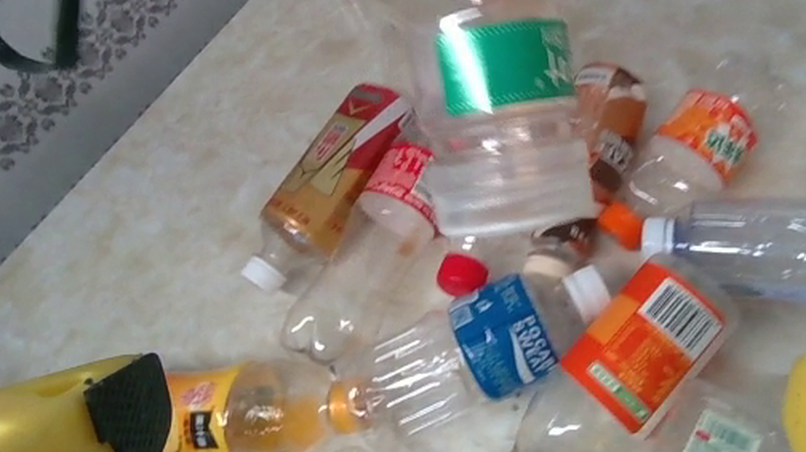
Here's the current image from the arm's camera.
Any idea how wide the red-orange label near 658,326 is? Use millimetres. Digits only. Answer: 50
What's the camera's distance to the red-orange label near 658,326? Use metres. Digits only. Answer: 0.317
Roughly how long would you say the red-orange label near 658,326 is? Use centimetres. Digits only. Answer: 7.5
